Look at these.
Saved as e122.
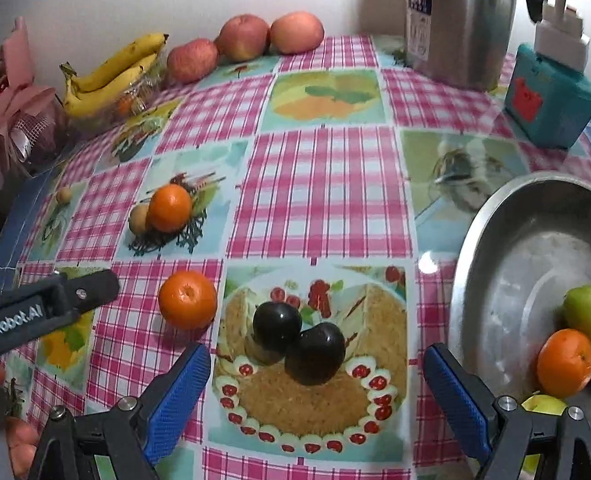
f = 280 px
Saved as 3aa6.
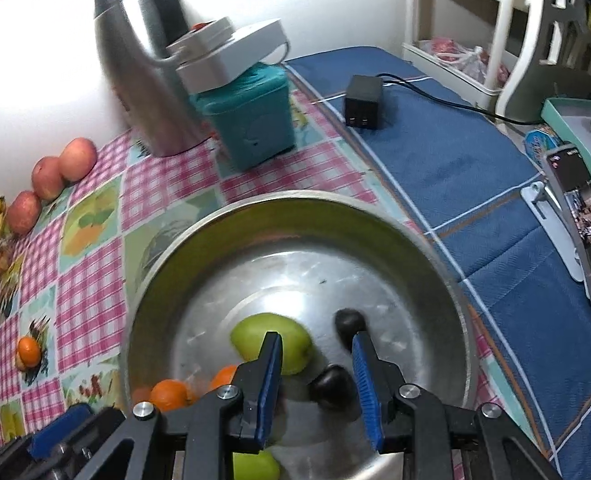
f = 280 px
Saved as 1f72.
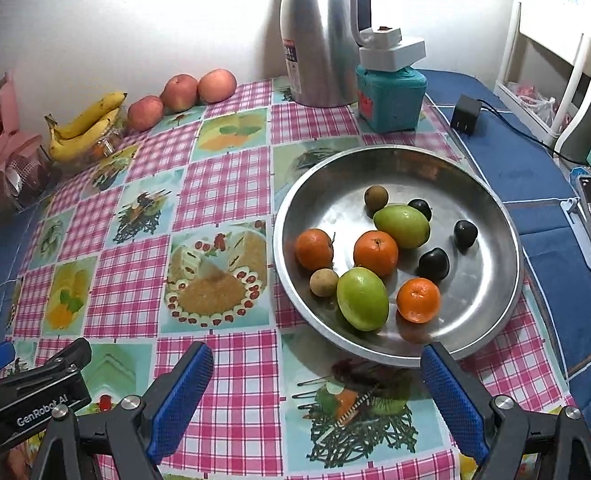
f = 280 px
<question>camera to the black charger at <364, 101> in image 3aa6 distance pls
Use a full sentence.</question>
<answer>The camera sees the black charger at <364, 101> in image 3aa6 at a depth of 25.1 cm.</answer>
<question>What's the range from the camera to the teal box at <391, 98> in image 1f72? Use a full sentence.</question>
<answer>The distance from the camera to the teal box at <391, 98> in image 1f72 is 30.3 cm.</answer>
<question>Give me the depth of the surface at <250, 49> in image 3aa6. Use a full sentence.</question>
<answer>The distance from the camera to the surface at <250, 49> in image 3aa6 is 19.9 cm.</answer>
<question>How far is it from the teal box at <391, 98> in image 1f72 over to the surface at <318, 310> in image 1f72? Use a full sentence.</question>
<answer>The direct distance between the teal box at <391, 98> in image 1f72 and the surface at <318, 310> in image 1f72 works out to 27.1 cm.</answer>
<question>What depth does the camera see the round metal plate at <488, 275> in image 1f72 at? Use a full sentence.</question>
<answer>The distance between the camera and the round metal plate at <488, 275> in image 1f72 comes out to 21.4 cm.</answer>
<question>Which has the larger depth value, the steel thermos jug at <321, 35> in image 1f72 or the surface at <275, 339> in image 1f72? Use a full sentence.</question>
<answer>Comparing how far the steel thermos jug at <321, 35> in image 1f72 and the surface at <275, 339> in image 1f72 are from the camera, the farther is the steel thermos jug at <321, 35> in image 1f72.</answer>
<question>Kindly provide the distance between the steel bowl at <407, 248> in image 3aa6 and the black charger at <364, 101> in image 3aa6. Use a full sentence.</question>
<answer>The segment joining the steel bowl at <407, 248> in image 3aa6 and the black charger at <364, 101> in image 3aa6 has a length of 16.8 cm.</answer>
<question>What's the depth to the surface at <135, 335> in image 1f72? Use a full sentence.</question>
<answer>The surface at <135, 335> in image 1f72 sits 24.2 cm from the camera.</answer>
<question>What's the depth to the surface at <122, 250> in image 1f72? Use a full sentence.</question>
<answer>Relative to the camera, the surface at <122, 250> in image 1f72 sits at a depth of 30.9 cm.</answer>
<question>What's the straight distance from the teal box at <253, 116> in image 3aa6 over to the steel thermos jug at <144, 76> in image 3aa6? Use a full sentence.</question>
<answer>The teal box at <253, 116> in image 3aa6 and the steel thermos jug at <144, 76> in image 3aa6 are 14.5 cm apart.</answer>
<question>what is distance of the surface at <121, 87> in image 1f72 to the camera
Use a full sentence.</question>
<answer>The surface at <121, 87> in image 1f72 lies at roughly 45.8 cm from the camera.</answer>
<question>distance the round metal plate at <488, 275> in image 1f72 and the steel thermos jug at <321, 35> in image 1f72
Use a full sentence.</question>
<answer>Between the round metal plate at <488, 275> in image 1f72 and the steel thermos jug at <321, 35> in image 1f72, the distance is 37.1 cm.</answer>
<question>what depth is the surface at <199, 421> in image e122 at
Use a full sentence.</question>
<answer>The surface at <199, 421> in image e122 is at a depth of 13.5 cm.</answer>
